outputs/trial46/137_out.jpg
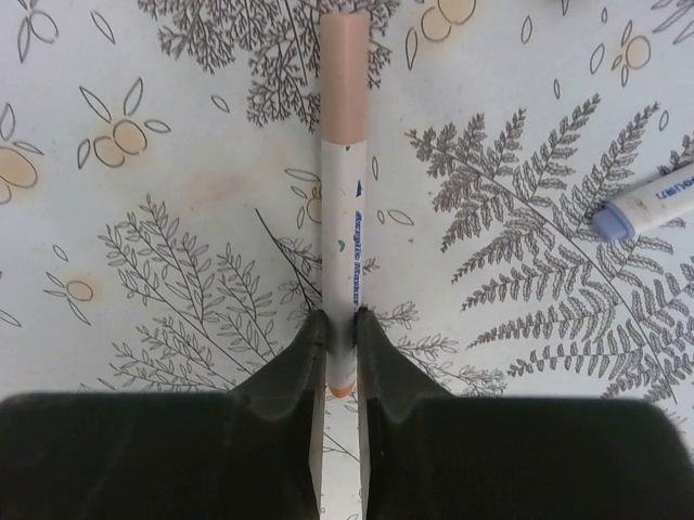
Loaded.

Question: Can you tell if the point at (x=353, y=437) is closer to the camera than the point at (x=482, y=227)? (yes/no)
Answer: no

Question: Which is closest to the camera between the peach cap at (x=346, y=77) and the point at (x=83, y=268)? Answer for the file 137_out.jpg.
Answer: the peach cap at (x=346, y=77)

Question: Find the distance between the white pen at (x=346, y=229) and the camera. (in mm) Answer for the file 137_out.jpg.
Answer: 126 millimetres

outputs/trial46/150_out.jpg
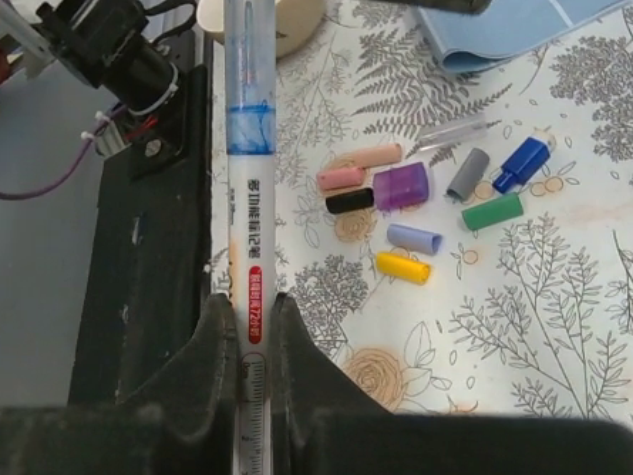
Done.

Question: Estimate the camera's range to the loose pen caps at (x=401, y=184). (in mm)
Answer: 344 millimetres

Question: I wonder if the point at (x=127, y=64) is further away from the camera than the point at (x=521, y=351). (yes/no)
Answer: yes

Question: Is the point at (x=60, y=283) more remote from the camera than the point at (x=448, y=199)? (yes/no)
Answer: yes

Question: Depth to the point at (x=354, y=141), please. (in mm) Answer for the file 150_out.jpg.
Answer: 401 millimetres

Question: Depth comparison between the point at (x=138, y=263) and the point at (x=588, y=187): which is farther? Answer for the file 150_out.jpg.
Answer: the point at (x=138, y=263)

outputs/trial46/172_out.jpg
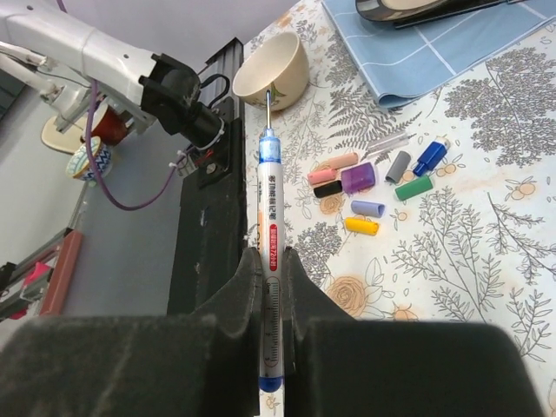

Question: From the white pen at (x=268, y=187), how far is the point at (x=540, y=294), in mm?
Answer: 201 millimetres

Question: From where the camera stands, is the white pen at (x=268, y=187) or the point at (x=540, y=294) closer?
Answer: the white pen at (x=268, y=187)

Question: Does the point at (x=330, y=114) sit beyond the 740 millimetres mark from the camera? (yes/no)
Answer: no

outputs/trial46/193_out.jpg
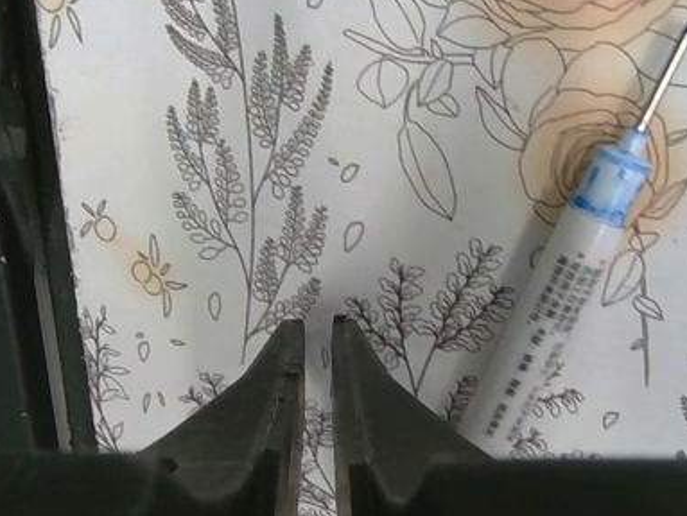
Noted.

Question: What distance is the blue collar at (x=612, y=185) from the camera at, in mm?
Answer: 125 millimetres

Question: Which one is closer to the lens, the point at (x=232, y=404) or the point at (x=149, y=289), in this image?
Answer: the point at (x=232, y=404)

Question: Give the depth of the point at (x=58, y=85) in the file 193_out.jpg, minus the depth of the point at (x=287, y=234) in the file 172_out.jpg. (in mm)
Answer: -229 millimetres

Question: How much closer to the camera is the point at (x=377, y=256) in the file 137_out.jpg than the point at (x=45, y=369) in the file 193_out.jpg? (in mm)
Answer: 38 millimetres

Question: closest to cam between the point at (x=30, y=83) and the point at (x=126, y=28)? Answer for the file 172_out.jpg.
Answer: the point at (x=126, y=28)

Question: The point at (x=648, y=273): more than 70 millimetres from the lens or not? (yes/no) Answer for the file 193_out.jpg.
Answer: yes

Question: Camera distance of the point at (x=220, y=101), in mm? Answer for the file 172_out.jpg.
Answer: 654 millimetres

